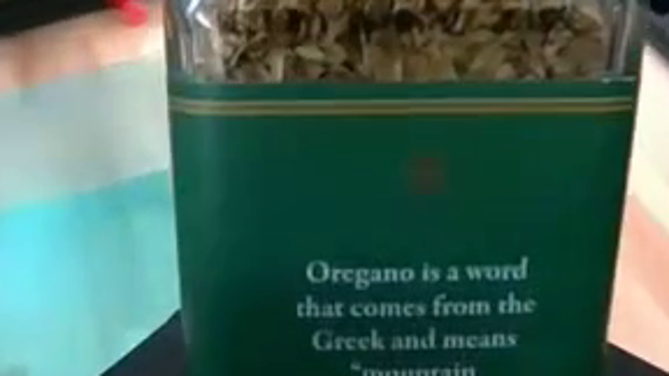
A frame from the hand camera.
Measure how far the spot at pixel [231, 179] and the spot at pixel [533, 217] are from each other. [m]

0.028 m

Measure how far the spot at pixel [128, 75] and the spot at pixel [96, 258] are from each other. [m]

0.146 m

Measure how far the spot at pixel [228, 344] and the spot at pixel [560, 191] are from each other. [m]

0.034 m

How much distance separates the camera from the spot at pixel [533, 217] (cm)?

6.9 cm

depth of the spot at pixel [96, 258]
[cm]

36.8 cm

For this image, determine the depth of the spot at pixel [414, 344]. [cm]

7.1 cm

